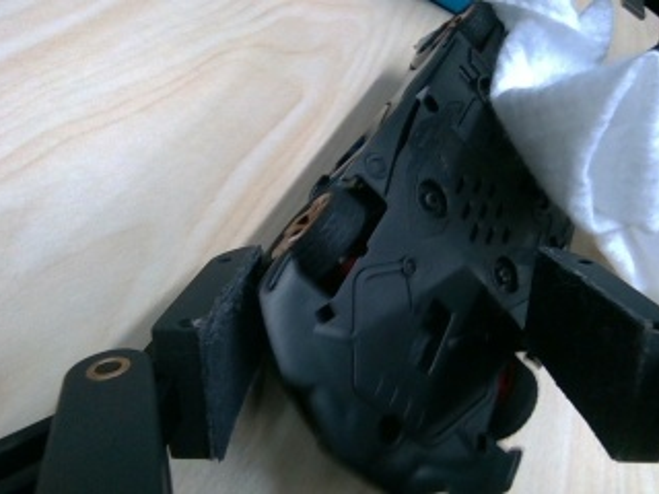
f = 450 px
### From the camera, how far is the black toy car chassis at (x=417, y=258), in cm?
8.3 cm

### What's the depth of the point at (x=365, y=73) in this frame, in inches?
6.6 in

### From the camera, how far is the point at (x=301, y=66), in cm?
15.6 cm

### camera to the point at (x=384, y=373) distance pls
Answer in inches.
2.9 in

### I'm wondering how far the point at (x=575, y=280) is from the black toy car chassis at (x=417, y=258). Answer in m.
0.028 m

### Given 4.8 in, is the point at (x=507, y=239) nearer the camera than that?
Yes

